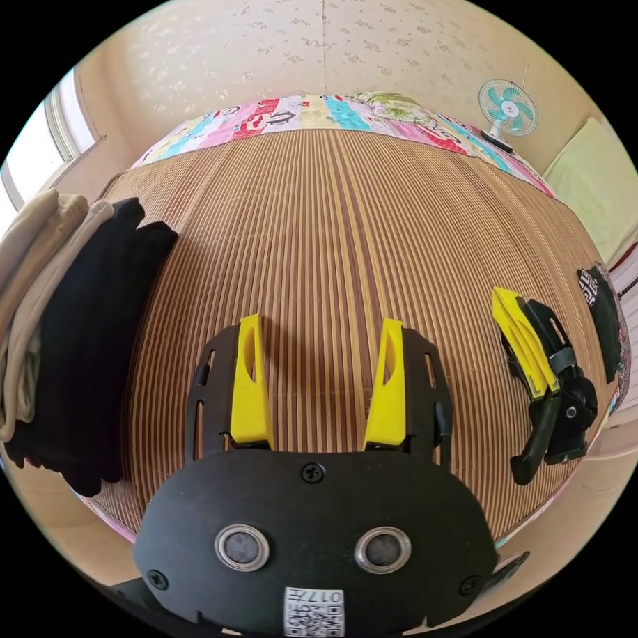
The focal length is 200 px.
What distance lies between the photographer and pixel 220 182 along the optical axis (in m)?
0.296

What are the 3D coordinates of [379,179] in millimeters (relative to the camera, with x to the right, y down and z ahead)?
(102, -239, 275)

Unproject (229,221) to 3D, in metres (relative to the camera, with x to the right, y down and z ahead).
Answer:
(-0.130, -0.140, 0.246)

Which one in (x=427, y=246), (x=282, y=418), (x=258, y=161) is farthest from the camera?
(x=258, y=161)

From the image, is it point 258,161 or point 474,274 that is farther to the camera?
point 258,161

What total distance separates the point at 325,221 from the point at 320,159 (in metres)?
0.194

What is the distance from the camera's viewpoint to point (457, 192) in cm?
26.9

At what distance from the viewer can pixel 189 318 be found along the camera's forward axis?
0.193m

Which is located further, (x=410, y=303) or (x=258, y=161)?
(x=258, y=161)

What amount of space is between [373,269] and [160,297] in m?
0.270

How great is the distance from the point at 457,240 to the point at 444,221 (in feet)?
0.126

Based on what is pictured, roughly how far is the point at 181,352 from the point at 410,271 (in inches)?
10.59

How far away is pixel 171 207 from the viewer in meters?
0.282

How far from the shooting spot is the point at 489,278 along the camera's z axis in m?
0.199

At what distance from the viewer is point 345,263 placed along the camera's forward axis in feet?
0.686

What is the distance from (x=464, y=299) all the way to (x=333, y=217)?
19.4 centimetres

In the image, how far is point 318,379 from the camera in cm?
16.7

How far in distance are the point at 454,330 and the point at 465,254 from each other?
12.1cm

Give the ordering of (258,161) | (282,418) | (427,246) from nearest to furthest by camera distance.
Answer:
(282,418) → (427,246) → (258,161)

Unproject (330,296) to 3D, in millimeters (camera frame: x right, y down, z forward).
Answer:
(12, -23, 195)

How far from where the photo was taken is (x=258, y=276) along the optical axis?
20.9cm

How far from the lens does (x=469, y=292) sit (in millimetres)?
193

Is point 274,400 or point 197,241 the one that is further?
point 197,241
